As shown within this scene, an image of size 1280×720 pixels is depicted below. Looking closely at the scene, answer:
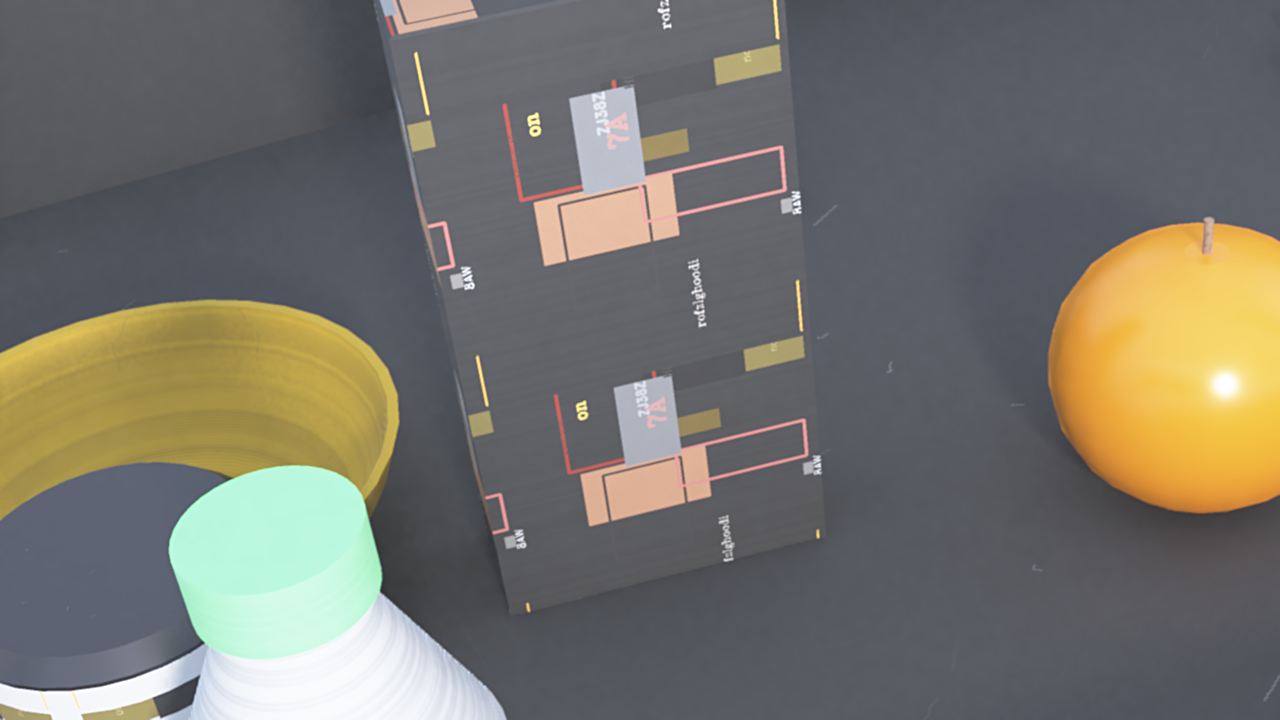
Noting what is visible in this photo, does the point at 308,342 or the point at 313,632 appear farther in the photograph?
the point at 308,342

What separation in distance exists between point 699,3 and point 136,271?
338 mm

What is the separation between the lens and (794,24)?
0.811 m

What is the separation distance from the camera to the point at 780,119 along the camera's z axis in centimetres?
46.1

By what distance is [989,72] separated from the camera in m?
0.755

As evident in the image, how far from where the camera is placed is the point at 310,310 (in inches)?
26.37

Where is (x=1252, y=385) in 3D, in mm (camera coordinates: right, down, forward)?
(156, 6, 482)

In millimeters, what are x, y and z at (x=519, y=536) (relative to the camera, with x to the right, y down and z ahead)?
(-33, 48, 512)

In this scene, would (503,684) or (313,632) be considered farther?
(503,684)

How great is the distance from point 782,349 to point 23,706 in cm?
22.0

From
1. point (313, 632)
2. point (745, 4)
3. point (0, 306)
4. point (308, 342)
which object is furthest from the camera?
point (0, 306)

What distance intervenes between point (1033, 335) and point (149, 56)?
1.187ft

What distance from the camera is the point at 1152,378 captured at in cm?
48.9

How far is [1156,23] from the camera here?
0.773 m

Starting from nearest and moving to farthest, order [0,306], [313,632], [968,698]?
[313,632], [968,698], [0,306]

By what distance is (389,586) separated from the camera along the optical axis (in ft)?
1.786

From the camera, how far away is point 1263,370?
483mm

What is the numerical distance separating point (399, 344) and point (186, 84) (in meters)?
0.178

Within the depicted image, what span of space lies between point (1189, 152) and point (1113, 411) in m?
0.223

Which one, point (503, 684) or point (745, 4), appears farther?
point (503, 684)

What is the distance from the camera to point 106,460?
587 millimetres

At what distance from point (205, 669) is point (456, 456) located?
292 millimetres

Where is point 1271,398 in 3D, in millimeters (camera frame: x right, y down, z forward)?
(161, 10, 483)
